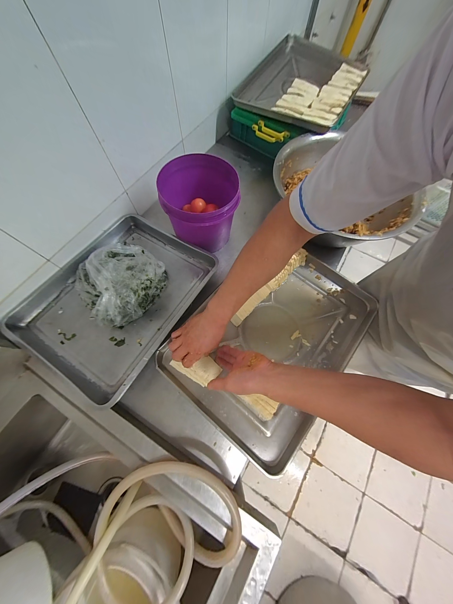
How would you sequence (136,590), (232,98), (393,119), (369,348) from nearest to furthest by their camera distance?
1. (393,119)
2. (136,590)
3. (369,348)
4. (232,98)

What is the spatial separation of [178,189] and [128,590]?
3.147 ft

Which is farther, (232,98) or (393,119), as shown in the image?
(232,98)

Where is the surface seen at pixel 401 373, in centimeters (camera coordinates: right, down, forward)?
(58.7, 24.1, 64.9)

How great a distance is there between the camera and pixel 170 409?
510 mm

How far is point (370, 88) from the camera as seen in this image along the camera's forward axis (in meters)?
1.546

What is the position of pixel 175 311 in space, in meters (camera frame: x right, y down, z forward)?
(-0.146, 0.027, 0.553)

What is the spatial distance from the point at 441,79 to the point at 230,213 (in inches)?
15.69

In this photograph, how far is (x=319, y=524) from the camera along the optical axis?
0.995 m

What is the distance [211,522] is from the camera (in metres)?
0.420

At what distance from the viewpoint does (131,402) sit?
511 mm

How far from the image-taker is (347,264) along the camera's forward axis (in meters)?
1.603

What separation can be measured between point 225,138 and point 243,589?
1.435 m

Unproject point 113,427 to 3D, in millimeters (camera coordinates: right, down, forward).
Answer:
(-263, 292, 450)

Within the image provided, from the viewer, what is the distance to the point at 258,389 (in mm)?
367

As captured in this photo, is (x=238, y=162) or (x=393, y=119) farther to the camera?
(x=238, y=162)

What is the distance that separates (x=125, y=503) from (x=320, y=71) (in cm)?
165.4

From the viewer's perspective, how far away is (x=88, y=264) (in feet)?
1.553

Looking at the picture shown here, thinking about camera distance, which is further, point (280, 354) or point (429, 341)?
point (280, 354)

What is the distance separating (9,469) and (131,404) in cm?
42.5

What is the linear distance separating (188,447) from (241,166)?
41.25 inches

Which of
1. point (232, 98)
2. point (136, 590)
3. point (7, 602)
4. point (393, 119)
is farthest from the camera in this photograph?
point (232, 98)

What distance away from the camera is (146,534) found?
52.5cm
